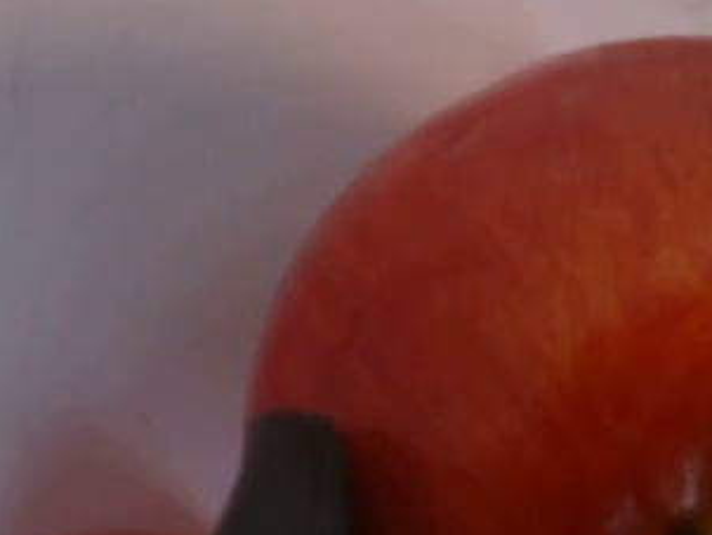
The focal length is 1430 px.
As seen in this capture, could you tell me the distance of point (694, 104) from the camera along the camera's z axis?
121 mm

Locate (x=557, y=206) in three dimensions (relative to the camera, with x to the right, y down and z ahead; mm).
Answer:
(16, -5, 117)

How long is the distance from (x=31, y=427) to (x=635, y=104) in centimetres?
11.8

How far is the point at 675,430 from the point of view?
0.372 feet

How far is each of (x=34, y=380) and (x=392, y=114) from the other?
0.065 meters

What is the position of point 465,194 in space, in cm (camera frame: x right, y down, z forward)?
(0.9, -0.6, 11.9)

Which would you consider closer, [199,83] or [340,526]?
[340,526]

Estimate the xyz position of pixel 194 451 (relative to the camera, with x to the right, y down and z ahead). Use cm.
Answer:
(-2.4, 2.7, 21.0)

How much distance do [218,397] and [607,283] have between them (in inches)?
4.05

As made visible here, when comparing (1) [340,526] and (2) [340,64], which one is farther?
(2) [340,64]

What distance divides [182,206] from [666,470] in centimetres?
10.1

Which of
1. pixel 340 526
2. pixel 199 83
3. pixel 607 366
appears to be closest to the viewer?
pixel 340 526

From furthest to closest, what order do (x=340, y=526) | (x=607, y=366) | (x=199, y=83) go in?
(x=199, y=83)
(x=607, y=366)
(x=340, y=526)

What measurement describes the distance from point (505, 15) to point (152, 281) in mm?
61

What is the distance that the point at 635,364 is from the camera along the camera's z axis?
11.3 cm

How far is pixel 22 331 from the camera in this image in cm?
20.4

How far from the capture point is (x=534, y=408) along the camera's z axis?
0.365 ft

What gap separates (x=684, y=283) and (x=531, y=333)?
0.013 metres

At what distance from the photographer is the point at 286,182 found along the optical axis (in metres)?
0.198

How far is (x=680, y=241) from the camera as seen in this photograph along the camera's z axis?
115mm

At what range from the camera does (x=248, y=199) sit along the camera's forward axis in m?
0.198

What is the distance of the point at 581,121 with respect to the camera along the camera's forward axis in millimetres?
122

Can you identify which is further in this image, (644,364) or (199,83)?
(199,83)
